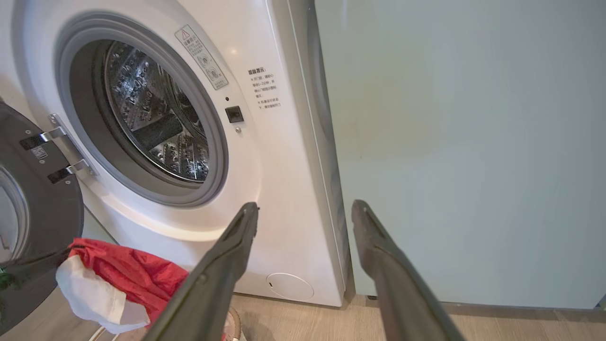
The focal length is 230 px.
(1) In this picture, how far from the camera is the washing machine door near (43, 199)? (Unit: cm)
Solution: 42
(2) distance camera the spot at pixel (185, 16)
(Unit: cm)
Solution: 27
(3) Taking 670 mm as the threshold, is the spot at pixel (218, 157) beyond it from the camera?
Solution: no
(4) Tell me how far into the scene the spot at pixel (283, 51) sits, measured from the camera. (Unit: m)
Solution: 0.25
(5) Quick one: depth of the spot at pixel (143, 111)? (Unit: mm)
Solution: 621
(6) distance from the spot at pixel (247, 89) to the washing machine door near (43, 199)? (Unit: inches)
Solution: 19
